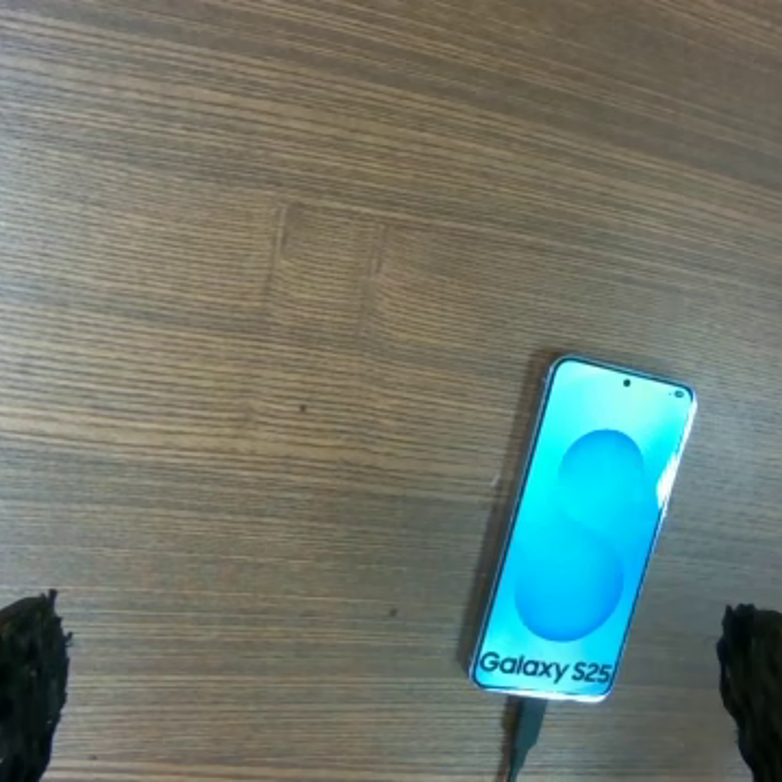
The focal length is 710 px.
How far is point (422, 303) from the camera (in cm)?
27.5
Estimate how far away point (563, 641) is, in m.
0.305
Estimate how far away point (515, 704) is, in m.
0.314
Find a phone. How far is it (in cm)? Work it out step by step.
Location: (615, 415)
Endpoints: (541, 697), (628, 369)
Size in pixels = √((628 - 541)² + (697 - 369)²) = 339 px
Physical size ≈ 14.7 cm
Distance = focal length × physical size / size in pixels = 710 × 14.7 / 339 = 30.8 cm
